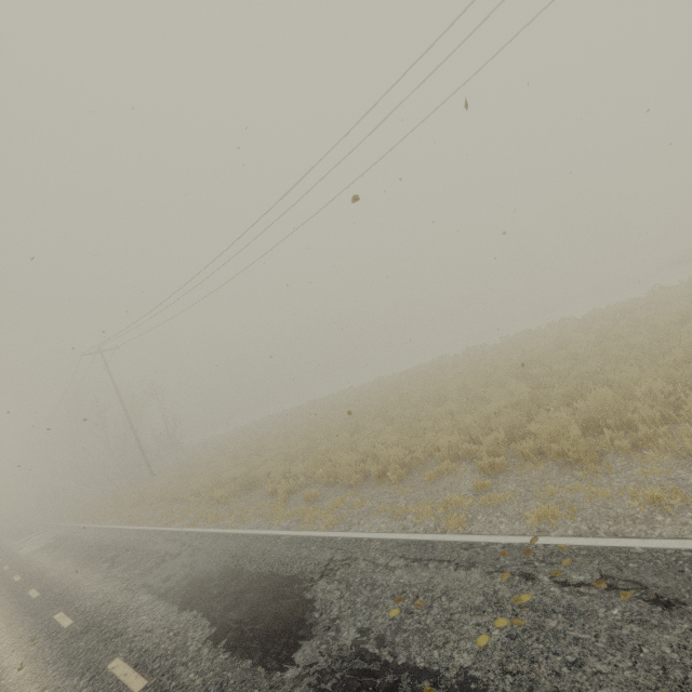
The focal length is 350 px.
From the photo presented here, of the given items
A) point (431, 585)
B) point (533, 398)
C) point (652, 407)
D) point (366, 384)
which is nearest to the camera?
point (431, 585)

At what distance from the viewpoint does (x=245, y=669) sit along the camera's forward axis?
4613 mm

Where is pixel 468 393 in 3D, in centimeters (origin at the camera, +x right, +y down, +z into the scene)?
(482, 185, 1359)

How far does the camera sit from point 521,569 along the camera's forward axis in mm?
4434

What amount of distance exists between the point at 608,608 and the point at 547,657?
839mm

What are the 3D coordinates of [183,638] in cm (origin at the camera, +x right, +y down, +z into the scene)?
(-275, 495, 586)

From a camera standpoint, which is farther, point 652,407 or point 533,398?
point 533,398

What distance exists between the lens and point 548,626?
11.7 ft

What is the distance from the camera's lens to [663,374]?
763cm

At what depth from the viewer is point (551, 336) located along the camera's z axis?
16.3 metres

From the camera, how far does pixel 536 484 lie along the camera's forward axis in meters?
6.39

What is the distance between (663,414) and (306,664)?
767 cm

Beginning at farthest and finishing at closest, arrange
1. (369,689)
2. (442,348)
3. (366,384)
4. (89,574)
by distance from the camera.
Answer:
(442,348) > (366,384) > (89,574) > (369,689)

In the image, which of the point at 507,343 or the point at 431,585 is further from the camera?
the point at 507,343

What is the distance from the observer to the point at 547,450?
718 cm

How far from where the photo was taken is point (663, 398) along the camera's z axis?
6.98 m

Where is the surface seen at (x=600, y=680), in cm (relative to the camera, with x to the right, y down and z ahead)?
(215, 282, 292)

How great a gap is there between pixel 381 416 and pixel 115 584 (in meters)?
10.4

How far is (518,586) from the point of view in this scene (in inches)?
165

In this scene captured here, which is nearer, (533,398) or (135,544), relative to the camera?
(533,398)

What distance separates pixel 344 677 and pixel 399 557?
6.59ft
